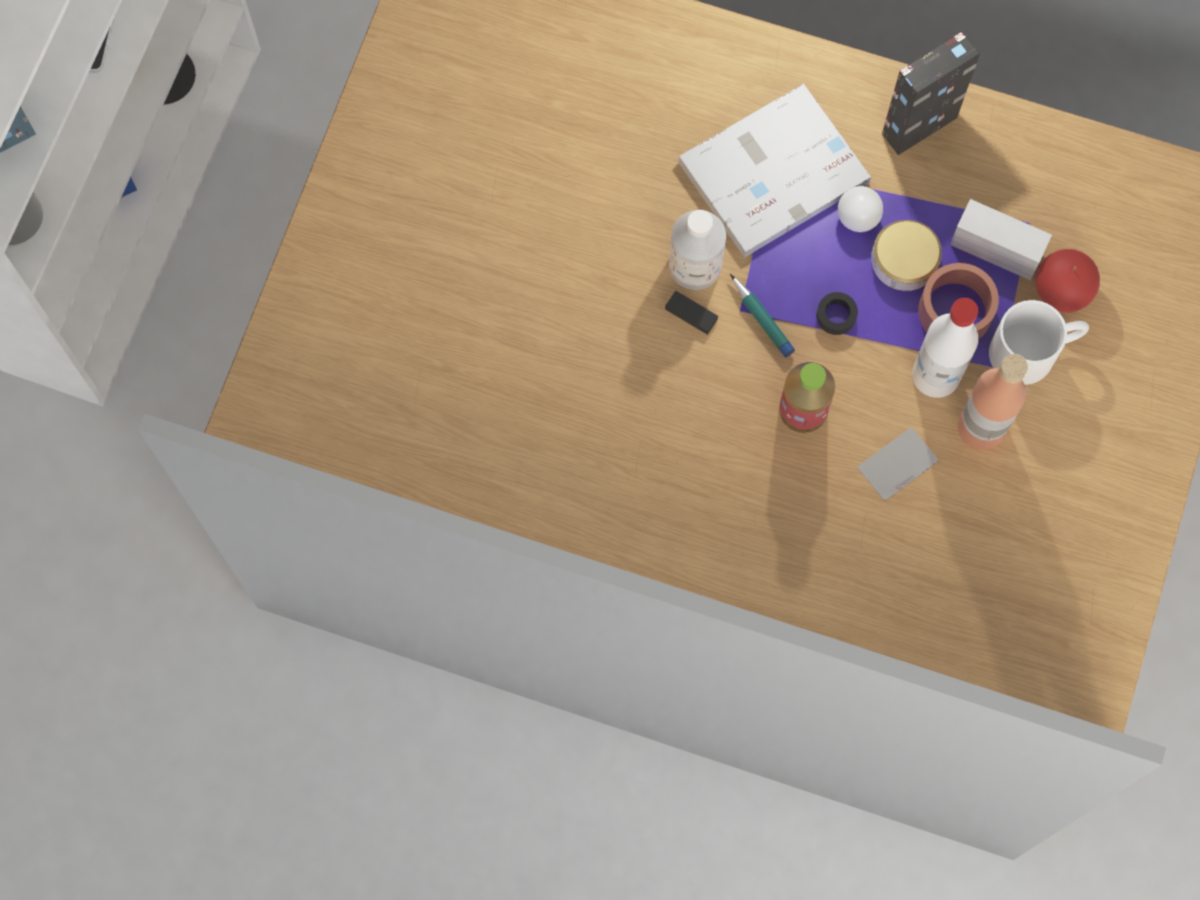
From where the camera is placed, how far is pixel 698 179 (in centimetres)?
284.5

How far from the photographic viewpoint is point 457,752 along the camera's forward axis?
3351 mm

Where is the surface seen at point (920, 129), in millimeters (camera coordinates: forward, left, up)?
(2838, -405, 405)

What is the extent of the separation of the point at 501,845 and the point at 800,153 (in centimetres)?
113.7

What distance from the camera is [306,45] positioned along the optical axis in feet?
12.099

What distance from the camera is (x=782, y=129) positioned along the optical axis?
286.5cm

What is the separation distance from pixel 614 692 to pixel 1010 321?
76.2cm

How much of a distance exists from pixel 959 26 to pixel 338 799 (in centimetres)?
144.6

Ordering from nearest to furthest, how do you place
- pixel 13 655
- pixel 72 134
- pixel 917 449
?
pixel 917 449 < pixel 72 134 < pixel 13 655

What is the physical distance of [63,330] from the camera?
3369 millimetres

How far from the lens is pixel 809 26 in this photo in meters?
3.349

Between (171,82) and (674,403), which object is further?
(171,82)

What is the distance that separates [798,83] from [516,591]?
769 mm

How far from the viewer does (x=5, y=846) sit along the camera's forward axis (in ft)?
10.866

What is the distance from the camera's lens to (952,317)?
2573 millimetres

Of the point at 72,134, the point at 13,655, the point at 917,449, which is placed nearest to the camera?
the point at 917,449

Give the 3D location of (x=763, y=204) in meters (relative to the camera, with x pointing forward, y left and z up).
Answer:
(2.835, -0.207, 0.310)

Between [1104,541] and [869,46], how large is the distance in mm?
965

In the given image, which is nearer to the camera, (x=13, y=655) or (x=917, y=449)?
(x=917, y=449)

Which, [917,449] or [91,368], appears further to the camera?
[91,368]

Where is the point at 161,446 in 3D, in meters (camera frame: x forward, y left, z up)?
(2.580, 0.504, 0.004)

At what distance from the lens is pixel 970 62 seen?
2.725 metres

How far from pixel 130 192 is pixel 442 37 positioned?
2.403 ft
